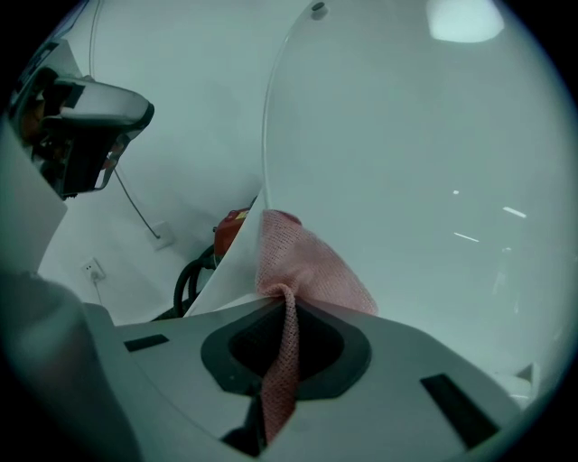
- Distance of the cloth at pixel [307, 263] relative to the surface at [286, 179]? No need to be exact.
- 77 mm
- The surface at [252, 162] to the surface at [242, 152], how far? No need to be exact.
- 73 mm
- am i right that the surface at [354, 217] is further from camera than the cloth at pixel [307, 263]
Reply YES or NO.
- NO
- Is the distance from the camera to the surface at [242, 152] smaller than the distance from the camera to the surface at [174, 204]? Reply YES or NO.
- NO
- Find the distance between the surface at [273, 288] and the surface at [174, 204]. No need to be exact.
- 566 mm
